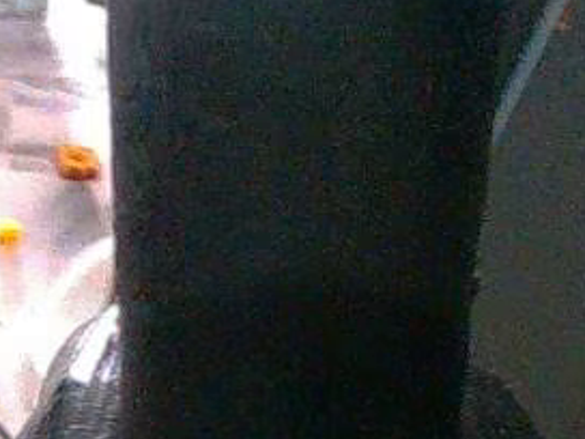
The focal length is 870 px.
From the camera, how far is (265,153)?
56 millimetres

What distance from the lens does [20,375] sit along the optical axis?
1005mm

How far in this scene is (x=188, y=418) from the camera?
58 mm

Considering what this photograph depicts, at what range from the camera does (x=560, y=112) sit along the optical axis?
0.410 m

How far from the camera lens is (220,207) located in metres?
0.057

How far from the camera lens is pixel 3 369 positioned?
3.290 feet

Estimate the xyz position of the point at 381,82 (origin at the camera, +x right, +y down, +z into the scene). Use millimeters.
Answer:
(5, -9, 57)

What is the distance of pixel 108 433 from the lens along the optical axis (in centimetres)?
6.4

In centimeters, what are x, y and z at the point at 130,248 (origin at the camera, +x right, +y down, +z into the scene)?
(-1.1, 0.2, 5.9)

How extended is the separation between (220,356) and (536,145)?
1.256 feet

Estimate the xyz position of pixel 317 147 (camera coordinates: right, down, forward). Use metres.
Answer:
(0.001, -0.004, 0.056)

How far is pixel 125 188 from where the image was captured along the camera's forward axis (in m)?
0.059

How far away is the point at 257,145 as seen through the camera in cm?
5.6

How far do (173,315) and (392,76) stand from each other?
0.069 feet
